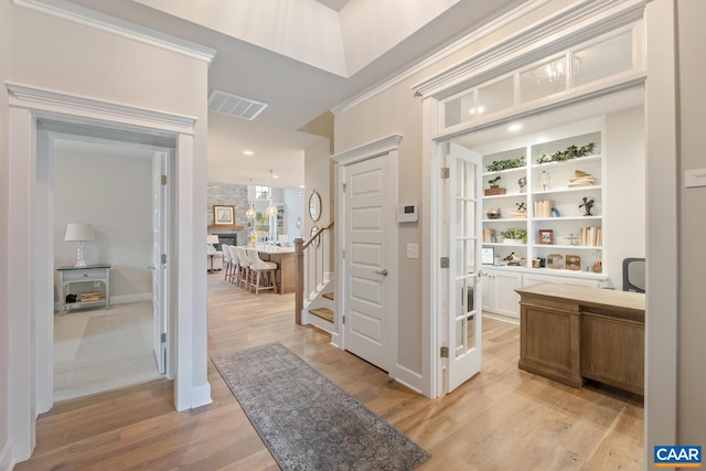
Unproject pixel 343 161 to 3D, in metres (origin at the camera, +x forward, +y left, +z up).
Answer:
(3.27, 0.10, 0.81)

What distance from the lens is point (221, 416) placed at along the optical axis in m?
2.16

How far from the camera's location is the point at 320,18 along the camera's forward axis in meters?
2.50

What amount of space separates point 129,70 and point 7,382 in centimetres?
203

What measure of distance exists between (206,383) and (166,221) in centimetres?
142

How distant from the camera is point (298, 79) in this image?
2.79 meters

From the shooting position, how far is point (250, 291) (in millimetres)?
6547

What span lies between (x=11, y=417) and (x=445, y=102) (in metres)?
3.42

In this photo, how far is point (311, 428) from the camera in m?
2.01

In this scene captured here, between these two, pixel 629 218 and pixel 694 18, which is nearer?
pixel 694 18

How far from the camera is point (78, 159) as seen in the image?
527cm

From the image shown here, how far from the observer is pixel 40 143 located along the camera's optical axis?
2088 millimetres

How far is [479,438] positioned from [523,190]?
3743 mm

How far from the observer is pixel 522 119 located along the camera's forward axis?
6.23ft

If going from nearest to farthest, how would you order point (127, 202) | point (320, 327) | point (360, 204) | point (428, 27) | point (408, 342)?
point (428, 27), point (408, 342), point (360, 204), point (320, 327), point (127, 202)

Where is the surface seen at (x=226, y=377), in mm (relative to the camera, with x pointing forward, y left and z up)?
(2732, 1160, -1307)

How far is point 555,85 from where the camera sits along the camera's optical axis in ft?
5.67

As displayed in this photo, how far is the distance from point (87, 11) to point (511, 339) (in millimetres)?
4900

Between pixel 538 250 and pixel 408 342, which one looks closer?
pixel 408 342

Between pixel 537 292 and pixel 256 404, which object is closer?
pixel 256 404

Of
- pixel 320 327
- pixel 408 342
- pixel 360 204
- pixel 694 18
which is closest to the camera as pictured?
pixel 694 18

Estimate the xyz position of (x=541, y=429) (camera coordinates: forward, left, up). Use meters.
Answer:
(2.01, -1.27, -1.31)

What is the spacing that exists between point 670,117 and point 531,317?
2.01 meters
